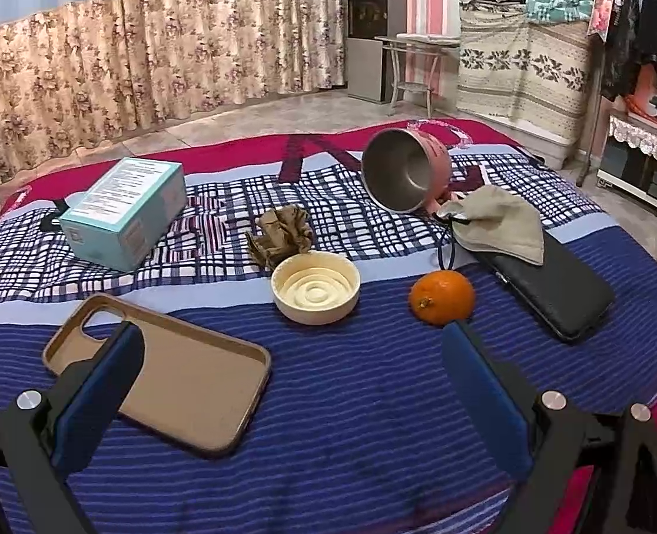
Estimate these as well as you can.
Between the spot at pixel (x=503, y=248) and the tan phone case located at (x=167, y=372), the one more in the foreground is the tan phone case located at (x=167, y=372).
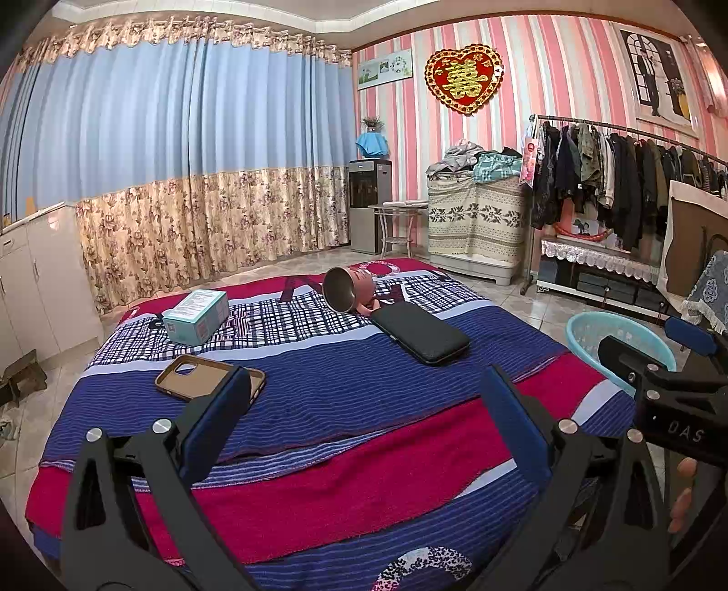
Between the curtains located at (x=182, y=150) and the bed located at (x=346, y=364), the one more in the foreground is the bed.
